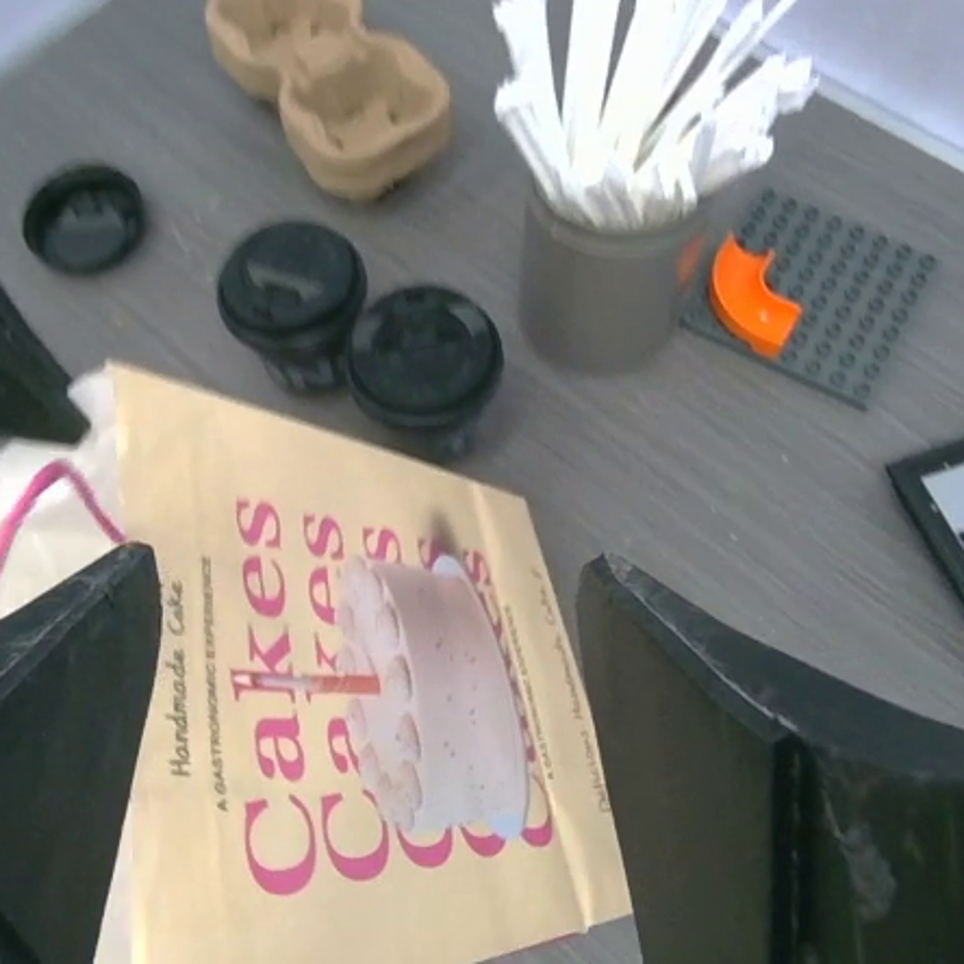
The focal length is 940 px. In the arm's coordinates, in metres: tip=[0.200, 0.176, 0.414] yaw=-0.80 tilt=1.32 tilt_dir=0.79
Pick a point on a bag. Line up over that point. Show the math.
Bag: pixel (368, 823)
Where the gripper would land: (421, 762)
Error right in the image: about -0.019 m
Error up in the image: about -0.024 m
Image right, in the arm's axes = (cos(yaw), sin(yaw)) = (cos(-0.80), sin(-0.80)) = (0.697, -0.717)
Image up, in the arm's axes = (-sin(yaw), cos(yaw)) = (0.717, 0.697)
Move = error right * image right + error up * image up = -0.019 * (0.697, -0.717) + (-0.024) * (0.717, 0.697) = (-0.030, -0.003) m
Target = tip + move = (0.200, 0.176) + (-0.030, -0.003) = (0.170, 0.173) m
Distance to move = sqrt((-0.030)^2 + (-0.003)^2) = 0.030 m
Lined up before the move (within 0.02 m)? 0.030 >= 0.02, so no
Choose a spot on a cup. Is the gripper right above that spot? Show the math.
Cup: pixel (604, 281)
Where the gripper would land: (421, 762)
Error right in the image: about 0.104 m
Error up in the image: about 0.260 m
Image right, in the arm's axes = (cos(yaw), sin(yaw)) = (cos(-0.80), sin(-0.80)) = (0.697, -0.717)
Image up, in the arm's axes = (-sin(yaw), cos(yaw)) = (0.717, 0.697)
Move = error right * image right + error up * image up = 0.104 * (0.697, -0.717) + 0.260 * (0.717, 0.697) = (0.259, 0.107) m
Target = tip + move = (0.200, 0.176) + (0.259, 0.107) = (0.459, 0.283) m
Distance to move = sqrt(0.259^2 + 0.107^2) = 0.280 m
Lined up (within 0.02 m)? 0.280 >= 0.02, so no
